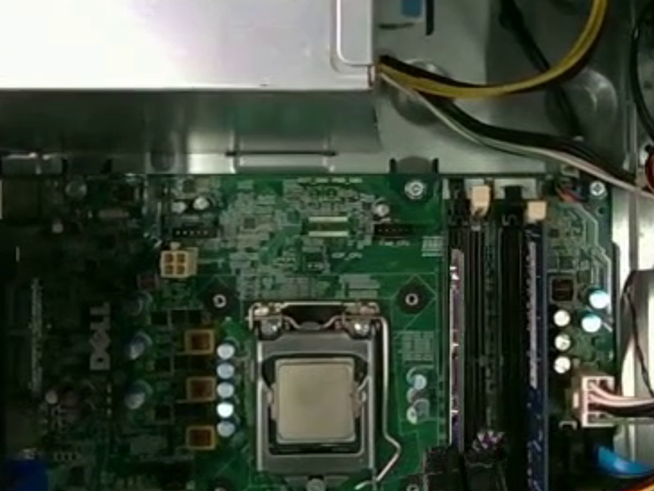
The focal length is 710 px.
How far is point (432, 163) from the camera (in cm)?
29.4
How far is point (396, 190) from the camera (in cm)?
28.4
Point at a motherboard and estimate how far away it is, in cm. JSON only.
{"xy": [248, 353], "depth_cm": 27.8}
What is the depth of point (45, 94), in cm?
14.3
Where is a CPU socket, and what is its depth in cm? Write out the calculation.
Position in the image: (319, 371)
Endpoints: (318, 303), (318, 475)
Size in pixels = 475 - 303 = 172 px
Real size ≈ 6.6 cm
Distance = focal length * real size / size in pixels = 710 * 6.6 / 172 = 27.2 cm
